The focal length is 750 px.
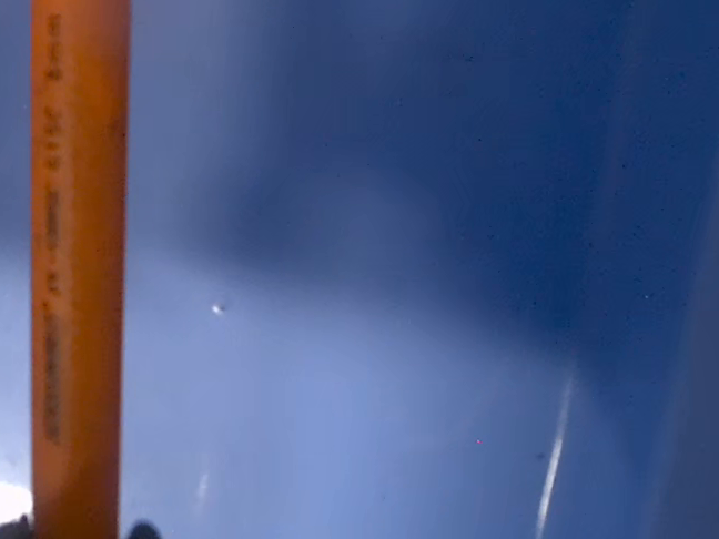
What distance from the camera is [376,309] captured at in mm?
153

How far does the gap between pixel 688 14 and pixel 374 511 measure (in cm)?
10.3

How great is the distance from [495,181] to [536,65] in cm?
2.1

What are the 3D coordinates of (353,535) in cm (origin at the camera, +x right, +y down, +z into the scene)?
(-0.4, 4.8, 16.5)

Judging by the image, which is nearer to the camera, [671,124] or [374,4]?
[374,4]

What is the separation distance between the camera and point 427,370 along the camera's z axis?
0.160 m

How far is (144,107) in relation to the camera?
0.413 feet

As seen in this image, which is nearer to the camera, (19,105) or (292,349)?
(19,105)

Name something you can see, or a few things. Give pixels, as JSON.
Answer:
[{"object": "orange hex key", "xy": [82, 12]}]

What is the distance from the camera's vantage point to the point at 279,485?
0.513 feet

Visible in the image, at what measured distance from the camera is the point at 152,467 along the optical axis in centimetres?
14.6

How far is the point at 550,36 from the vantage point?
0.489 ft

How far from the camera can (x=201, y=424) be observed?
0.147 m

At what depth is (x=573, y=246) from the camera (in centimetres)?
16.2

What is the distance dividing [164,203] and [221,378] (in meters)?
0.034

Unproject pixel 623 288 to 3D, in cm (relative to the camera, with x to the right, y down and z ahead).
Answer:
(4.5, 0.2, 16.9)

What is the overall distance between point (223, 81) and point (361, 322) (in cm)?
5.0
